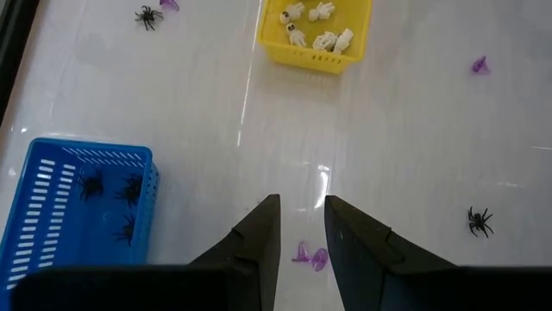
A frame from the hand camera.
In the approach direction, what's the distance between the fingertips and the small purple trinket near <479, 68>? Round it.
0.27 m.
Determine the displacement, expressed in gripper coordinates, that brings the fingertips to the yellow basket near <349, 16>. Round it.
Measured from the fingertips in the gripper frame, the yellow basket near <349, 16> lies 0.08 m right, 0.10 m up and 0.29 m forward.
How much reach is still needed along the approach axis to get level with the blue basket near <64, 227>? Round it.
0.15 m along the approach axis.
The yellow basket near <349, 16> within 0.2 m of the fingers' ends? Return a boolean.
False
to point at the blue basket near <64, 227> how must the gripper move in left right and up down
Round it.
Move 0.23 m left and 0.11 m down to align with the blue basket near <64, 227>.
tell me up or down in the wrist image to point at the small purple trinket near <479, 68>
Move the hand up.
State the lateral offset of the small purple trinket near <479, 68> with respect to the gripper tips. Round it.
Probably 0.24 m right.
